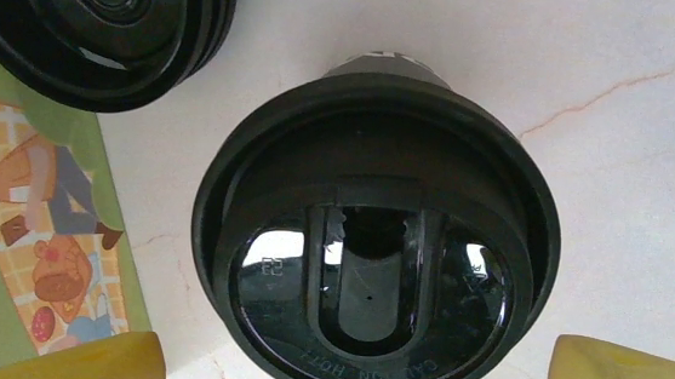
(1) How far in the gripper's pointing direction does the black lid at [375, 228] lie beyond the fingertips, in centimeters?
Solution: 1.1cm
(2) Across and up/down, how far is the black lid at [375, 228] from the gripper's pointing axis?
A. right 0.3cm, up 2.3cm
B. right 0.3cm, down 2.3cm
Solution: A. right 0.3cm, up 2.3cm
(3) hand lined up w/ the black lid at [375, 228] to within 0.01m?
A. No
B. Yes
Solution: A. No
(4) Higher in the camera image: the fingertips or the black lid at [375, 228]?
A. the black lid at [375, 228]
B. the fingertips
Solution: A. the black lid at [375, 228]
